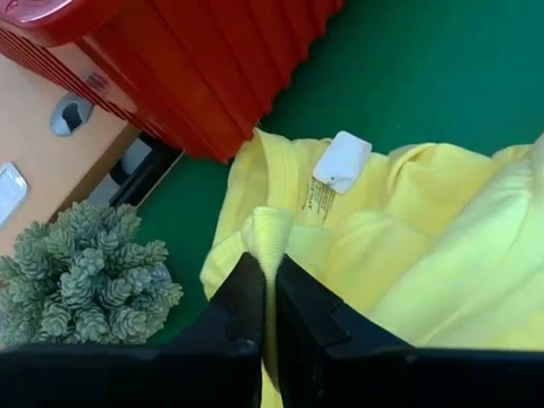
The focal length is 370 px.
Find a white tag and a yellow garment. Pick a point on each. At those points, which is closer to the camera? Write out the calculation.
White tag: pixel (343, 159), depth ≈ 29.9 cm
Yellow garment: pixel (457, 281), depth ≈ 20.4 cm
Compare the depths: 20.4 < 29.9
Answer: yellow garment
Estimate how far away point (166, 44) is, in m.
0.23
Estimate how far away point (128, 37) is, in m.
0.22
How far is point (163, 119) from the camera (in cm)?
30.1
